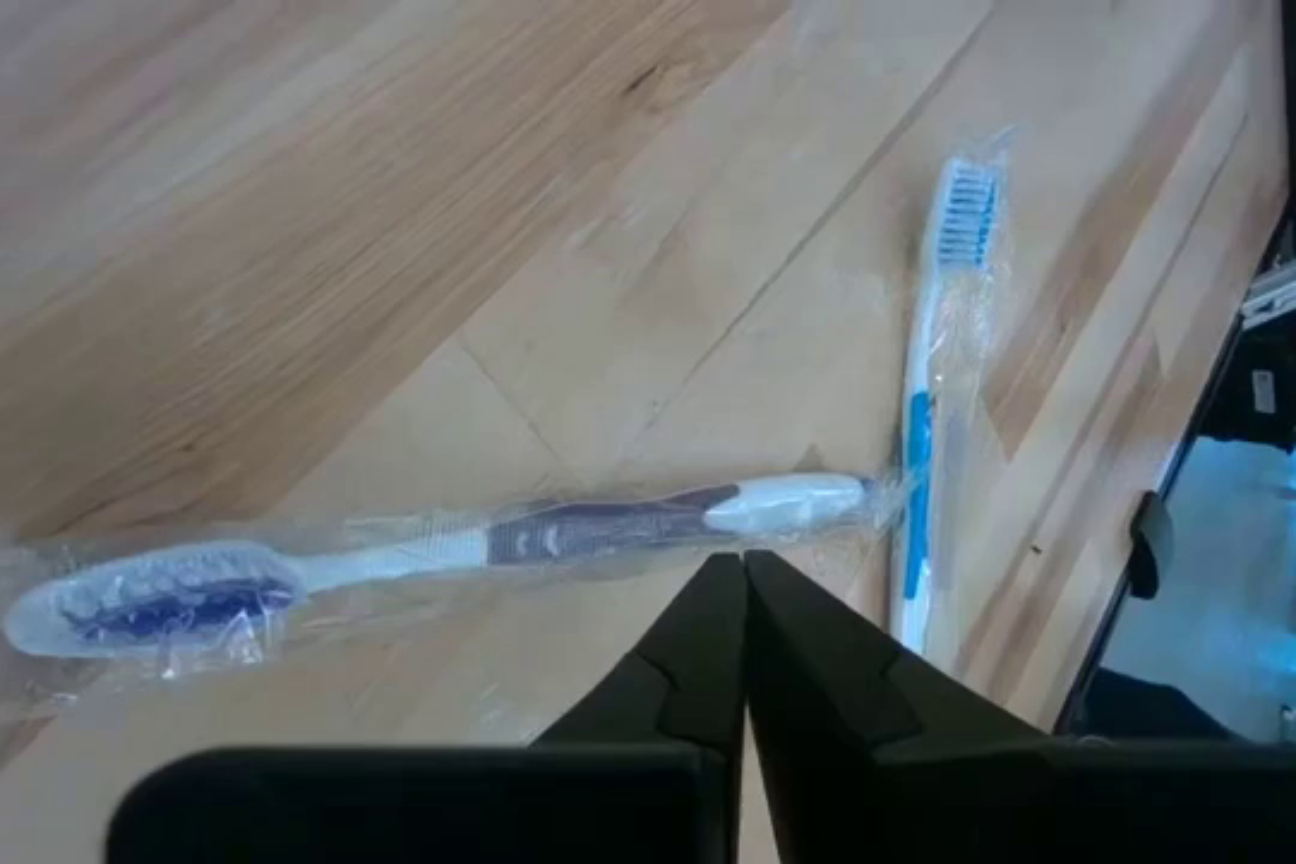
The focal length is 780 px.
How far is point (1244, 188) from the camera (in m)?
0.432
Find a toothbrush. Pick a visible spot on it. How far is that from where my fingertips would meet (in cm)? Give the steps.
Where the fingertips would meet: pixel (749, 575), depth: about 11.0 cm
Toothbrush: pixel (162, 598), depth: about 9.5 cm
Forward = object depth - fingertip depth = 9.5 - 11.0 = -1.5 cm
Right of the fingertips: about -7.3 cm
Down from the fingertips: about 0.1 cm
Straight-line distance = sqrt(forward^2 + right^2 + down^2) = sqrt((-1.5)^2 + (-7.3)^2 + 0.1^2) = 7.5 cm
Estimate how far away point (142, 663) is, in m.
0.108
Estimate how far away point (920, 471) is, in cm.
22.6
